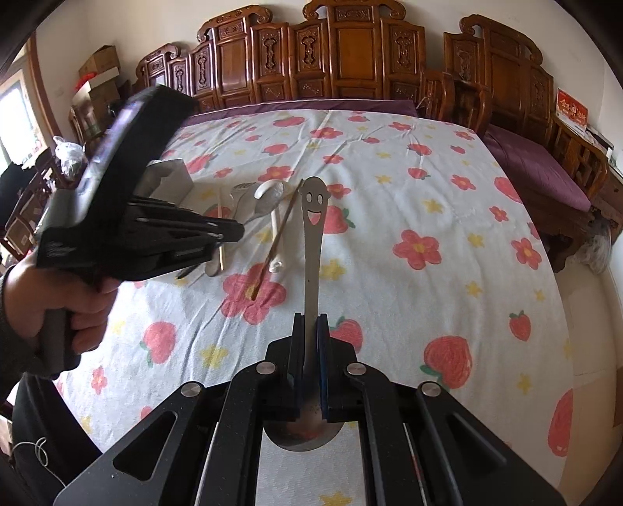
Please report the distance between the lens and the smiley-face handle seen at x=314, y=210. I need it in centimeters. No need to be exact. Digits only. 14
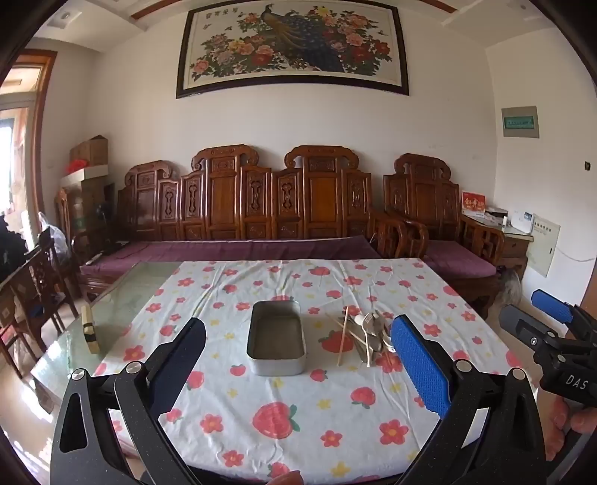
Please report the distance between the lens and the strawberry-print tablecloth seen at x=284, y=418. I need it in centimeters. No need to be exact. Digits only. 33
